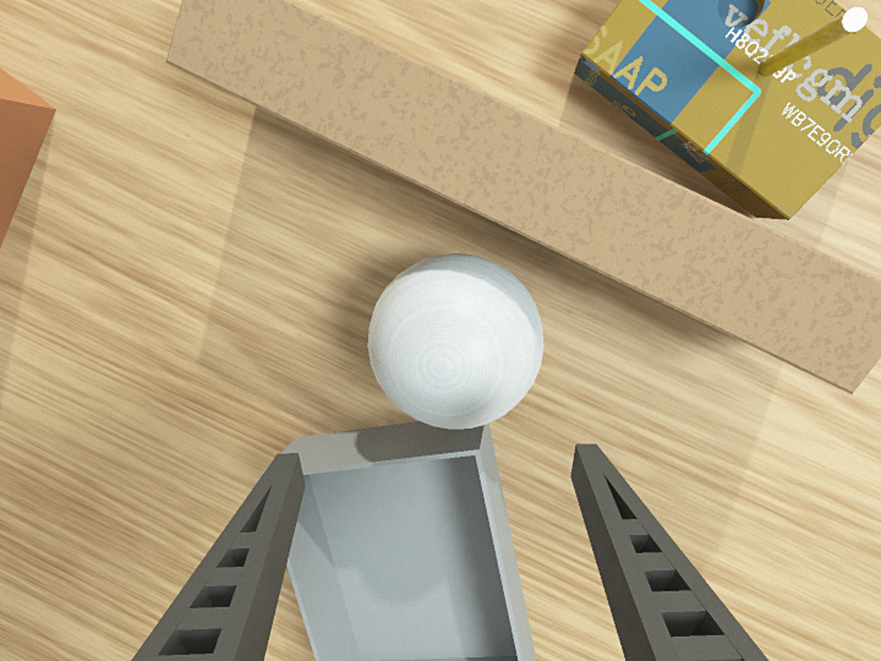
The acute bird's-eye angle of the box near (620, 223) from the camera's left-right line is 25 deg.
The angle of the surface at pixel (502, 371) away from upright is 53 deg.
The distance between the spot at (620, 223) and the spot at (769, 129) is 0.056 m.
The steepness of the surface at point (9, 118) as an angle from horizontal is 90 deg.
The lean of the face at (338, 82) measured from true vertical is 90 deg.
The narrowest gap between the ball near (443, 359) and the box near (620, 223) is 0.013 m.
